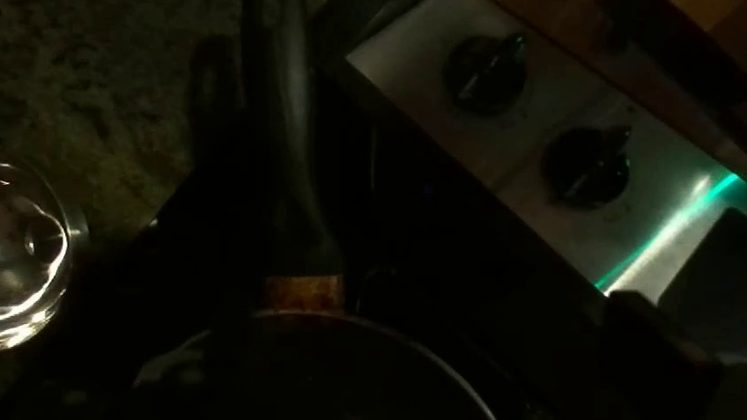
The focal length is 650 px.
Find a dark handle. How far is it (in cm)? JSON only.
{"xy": [276, 59], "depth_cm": 26.7}
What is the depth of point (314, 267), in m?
0.28
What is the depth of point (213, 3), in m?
0.39
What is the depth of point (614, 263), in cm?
35.2
